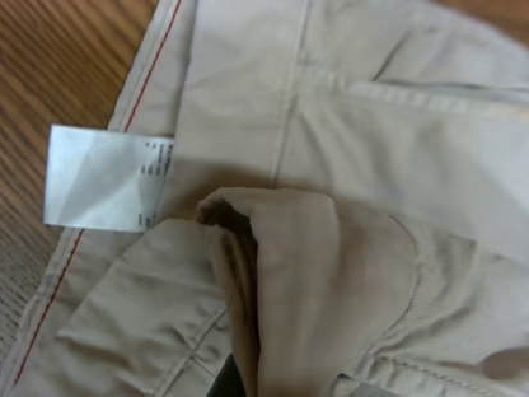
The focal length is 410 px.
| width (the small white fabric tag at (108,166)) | 4.0 cm |
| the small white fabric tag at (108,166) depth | 15.3 cm |
